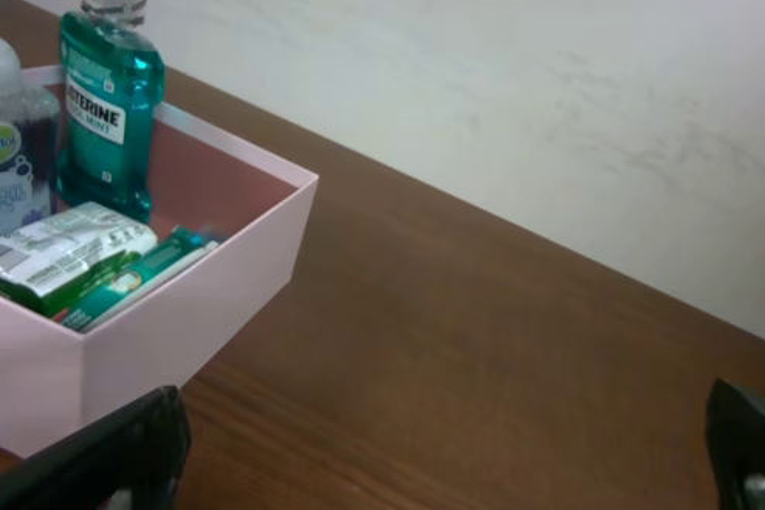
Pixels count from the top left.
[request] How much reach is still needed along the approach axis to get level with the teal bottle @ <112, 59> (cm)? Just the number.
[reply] 24
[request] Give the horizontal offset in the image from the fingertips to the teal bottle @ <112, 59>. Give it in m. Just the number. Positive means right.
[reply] -0.19
